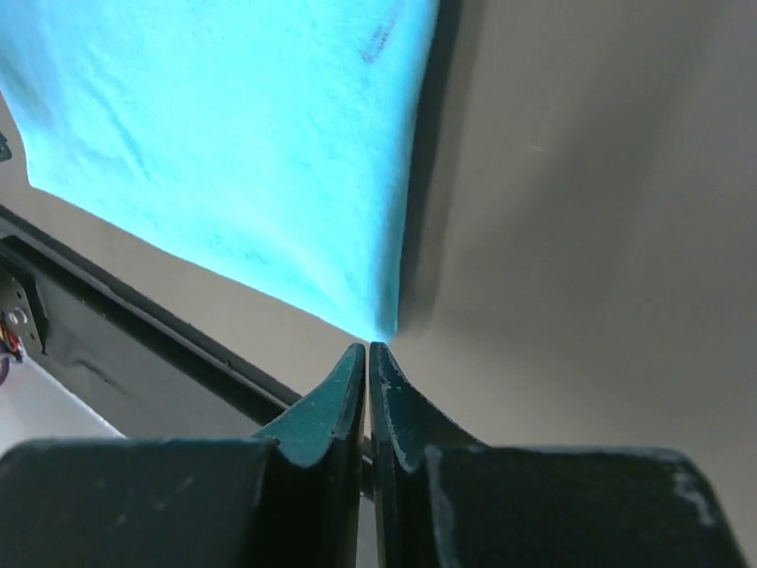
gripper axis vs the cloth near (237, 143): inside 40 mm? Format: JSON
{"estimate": false}

